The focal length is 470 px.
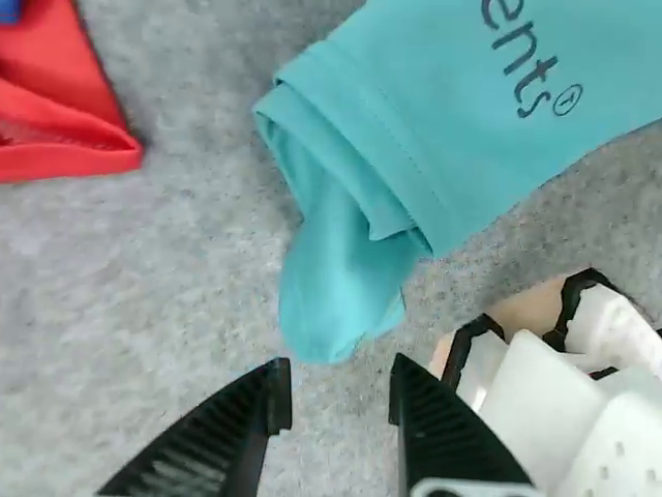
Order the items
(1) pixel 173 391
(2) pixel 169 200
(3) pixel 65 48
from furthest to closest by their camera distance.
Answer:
(1) pixel 173 391
(2) pixel 169 200
(3) pixel 65 48

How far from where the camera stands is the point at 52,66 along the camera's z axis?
0.143m

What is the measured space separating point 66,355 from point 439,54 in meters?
0.185

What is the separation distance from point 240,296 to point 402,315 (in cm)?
7.4

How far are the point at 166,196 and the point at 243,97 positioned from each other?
0.045 metres

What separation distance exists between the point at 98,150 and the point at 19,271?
0.059 metres

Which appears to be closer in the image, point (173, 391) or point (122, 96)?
point (122, 96)

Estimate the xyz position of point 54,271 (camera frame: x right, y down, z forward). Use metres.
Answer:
(-0.099, 0.010, 0.177)

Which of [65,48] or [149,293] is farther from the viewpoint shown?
[149,293]

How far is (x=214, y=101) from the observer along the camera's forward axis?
159mm

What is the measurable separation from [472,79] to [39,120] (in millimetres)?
143

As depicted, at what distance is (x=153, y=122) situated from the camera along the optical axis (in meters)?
0.158

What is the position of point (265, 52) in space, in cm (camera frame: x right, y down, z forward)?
(-1.8, -6.3, 15.5)

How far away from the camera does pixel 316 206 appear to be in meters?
0.176

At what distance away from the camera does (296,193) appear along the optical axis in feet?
0.569

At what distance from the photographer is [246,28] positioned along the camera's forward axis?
150 millimetres

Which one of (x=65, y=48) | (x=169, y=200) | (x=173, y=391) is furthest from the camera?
(x=173, y=391)

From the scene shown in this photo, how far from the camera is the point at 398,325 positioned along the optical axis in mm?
218

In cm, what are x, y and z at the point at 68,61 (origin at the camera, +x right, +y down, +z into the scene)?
(-7.6, -5.6, 14.3)

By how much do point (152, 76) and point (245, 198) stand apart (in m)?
0.051

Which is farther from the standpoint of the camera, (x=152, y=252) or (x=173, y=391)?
(x=173, y=391)

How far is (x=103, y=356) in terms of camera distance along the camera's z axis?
19.8 cm

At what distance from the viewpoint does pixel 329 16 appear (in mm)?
154
